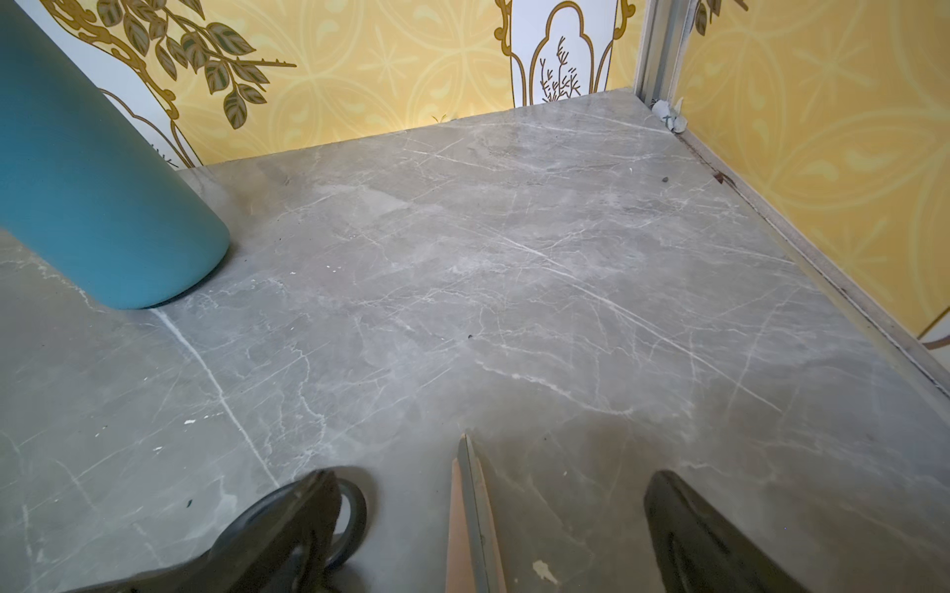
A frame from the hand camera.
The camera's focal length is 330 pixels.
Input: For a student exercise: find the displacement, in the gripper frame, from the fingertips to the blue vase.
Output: Left: 24.9 cm / up: 4.2 cm / forward: 15.1 cm.
